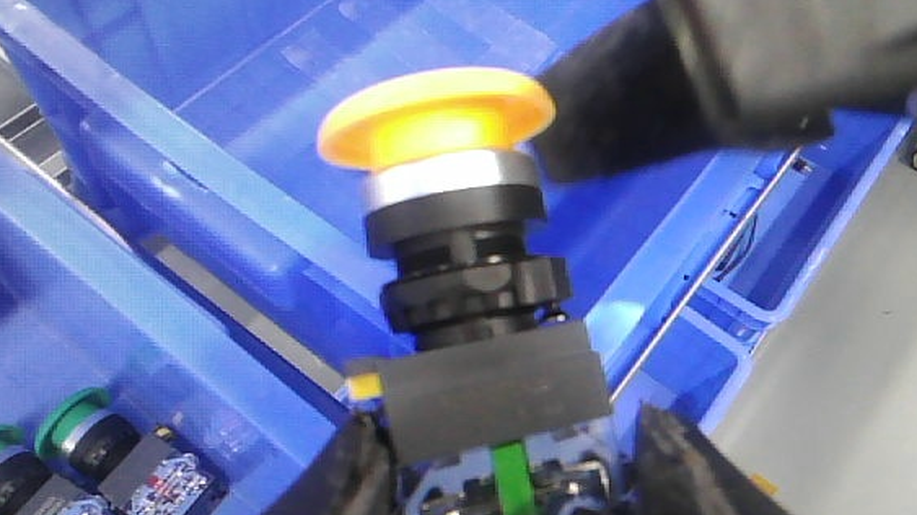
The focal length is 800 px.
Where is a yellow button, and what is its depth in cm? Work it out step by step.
Location: (451, 110)
Edge pixels: (317, 135), (548, 95)
Apparent size = √((548 − 317)² + (135 − 95)²) = 234 px
Physical size ≈ 3.6 cm
Depth = focal length × physical size / apparent size = 800 × 3.6 / 234 = 12.3 cm
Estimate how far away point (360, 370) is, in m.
0.117
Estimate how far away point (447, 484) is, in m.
0.114
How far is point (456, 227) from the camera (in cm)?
11.9
